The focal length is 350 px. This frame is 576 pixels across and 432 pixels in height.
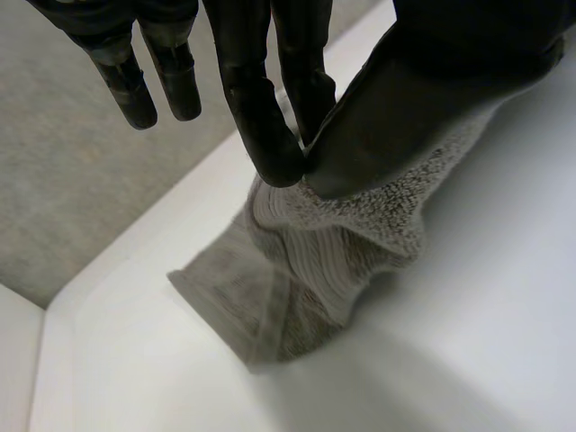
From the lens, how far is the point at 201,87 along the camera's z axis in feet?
2.283

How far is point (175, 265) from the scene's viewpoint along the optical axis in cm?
48.4

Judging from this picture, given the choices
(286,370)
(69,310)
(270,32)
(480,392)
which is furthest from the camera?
(270,32)

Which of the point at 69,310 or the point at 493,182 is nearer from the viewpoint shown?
the point at 493,182

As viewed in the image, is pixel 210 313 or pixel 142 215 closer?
pixel 210 313

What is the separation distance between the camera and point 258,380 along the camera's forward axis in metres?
0.292

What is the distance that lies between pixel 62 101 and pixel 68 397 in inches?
18.17

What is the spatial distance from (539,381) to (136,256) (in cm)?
54.3

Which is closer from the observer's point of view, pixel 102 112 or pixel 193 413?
pixel 193 413

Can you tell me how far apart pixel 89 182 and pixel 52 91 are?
15.9cm

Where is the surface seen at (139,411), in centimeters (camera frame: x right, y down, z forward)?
(-14.4, 18.7, 33.9)

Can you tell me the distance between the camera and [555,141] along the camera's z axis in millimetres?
295

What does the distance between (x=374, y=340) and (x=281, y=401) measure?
3.38 inches

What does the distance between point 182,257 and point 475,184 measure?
0.372 meters

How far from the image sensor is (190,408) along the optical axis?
1.018ft

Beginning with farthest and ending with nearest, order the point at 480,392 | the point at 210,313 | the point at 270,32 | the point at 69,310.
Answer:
the point at 270,32, the point at 69,310, the point at 210,313, the point at 480,392

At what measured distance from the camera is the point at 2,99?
0.549 m

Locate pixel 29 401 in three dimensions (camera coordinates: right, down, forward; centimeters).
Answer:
(-32.0, 22.6, 43.2)

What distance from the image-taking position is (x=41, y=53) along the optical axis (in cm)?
55.9

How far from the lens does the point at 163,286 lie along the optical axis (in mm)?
467

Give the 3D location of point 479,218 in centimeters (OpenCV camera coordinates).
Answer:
(15.2, -0.1, 28.0)

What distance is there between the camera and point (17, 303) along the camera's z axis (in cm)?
58.5

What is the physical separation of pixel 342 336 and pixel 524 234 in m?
0.153
